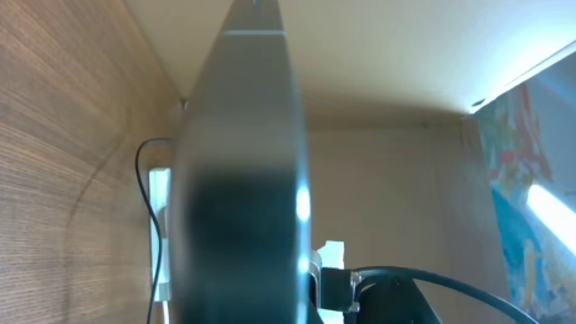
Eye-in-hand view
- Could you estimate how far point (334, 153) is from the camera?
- about 1076 millimetres
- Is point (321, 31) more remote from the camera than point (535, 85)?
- no
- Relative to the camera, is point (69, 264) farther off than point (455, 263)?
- no
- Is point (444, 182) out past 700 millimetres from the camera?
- yes
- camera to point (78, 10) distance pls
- about 377 millimetres
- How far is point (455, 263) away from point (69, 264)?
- about 929 millimetres
